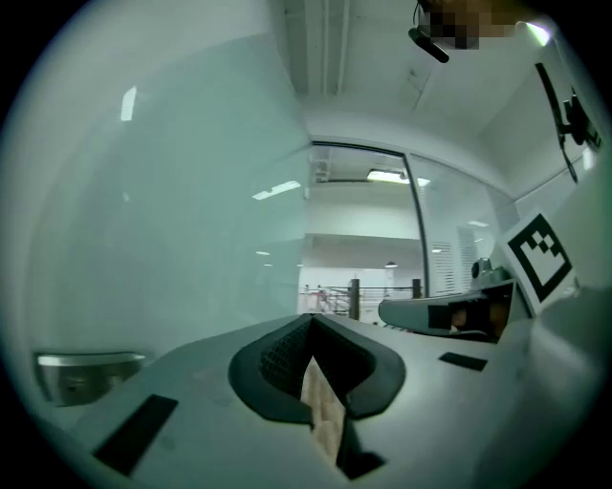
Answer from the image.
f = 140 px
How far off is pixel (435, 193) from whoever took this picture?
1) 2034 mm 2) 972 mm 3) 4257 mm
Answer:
2
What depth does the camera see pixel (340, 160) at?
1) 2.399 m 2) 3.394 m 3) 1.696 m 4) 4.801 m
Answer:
1
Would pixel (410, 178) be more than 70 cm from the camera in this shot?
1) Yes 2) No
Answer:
1
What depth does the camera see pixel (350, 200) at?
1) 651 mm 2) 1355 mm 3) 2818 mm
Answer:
3
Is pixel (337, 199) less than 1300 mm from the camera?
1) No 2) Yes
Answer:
1
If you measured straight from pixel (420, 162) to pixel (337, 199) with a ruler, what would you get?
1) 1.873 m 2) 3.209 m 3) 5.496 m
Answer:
1
